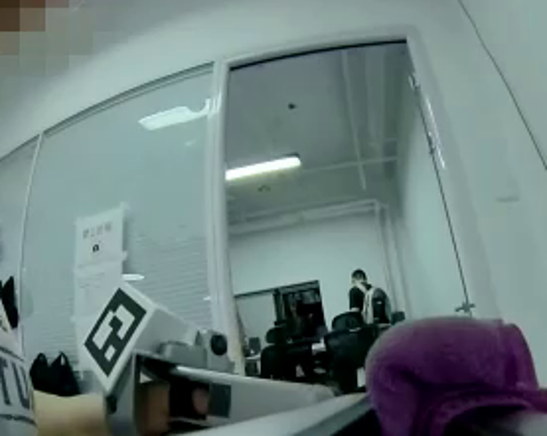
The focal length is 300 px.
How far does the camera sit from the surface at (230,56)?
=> about 1482 mm
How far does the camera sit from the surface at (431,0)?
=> about 1167 mm
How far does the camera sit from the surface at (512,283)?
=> about 732 mm
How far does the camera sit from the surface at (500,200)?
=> about 812 mm
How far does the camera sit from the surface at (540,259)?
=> about 702 mm
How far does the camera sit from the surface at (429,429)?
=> about 71 mm
